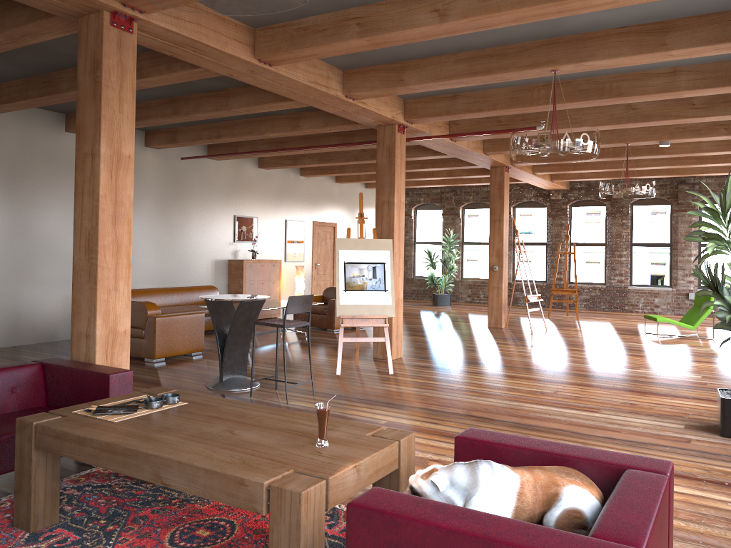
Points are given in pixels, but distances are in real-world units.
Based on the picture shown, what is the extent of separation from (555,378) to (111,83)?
5501 mm

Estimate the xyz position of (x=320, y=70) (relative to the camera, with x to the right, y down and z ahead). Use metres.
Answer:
(-0.47, -1.80, 6.56)

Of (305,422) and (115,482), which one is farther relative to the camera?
(115,482)

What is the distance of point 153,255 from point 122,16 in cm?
687

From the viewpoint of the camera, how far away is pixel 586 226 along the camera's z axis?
1609cm

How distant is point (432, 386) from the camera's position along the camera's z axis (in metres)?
6.66

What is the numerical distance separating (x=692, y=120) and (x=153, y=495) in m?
7.45

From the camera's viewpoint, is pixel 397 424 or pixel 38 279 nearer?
pixel 397 424

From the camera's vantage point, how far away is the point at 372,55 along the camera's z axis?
6.38m

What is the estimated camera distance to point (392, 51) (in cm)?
626

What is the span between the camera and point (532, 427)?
16.8 ft

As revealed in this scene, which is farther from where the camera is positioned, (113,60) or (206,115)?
(206,115)

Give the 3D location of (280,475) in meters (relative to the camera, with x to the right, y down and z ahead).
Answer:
(-0.32, 0.87, 2.39)

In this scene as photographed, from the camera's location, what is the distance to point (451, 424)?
5.19 m

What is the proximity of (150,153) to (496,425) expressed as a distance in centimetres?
800

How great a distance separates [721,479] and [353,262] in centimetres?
445

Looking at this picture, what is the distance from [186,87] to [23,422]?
5.50m

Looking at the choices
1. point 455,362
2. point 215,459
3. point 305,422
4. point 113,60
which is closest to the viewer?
point 215,459

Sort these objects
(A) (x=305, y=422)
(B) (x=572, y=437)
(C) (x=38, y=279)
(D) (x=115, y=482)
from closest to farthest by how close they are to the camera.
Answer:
1. (A) (x=305, y=422)
2. (D) (x=115, y=482)
3. (B) (x=572, y=437)
4. (C) (x=38, y=279)

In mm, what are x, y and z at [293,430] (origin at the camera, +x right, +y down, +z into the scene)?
(-342, 877, 2984)

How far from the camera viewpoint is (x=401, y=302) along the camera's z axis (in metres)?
8.43

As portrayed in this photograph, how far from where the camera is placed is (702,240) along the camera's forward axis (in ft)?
16.6

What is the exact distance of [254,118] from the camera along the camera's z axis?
9.49m
